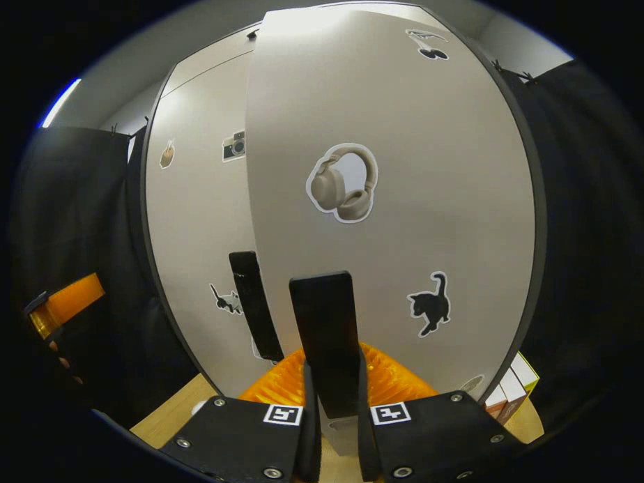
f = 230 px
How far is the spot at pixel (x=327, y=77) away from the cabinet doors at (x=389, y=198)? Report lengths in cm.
Looks like 11.1 cm.
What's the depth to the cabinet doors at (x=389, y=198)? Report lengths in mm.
Roughly 135 mm.
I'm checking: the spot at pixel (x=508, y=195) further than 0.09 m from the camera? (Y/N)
Y
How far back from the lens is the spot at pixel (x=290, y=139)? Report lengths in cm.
The depth is 12.8 cm.
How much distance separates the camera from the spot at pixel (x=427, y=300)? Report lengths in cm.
14.7 cm, roughly.
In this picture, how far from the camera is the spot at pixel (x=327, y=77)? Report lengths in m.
Approximately 0.118 m.
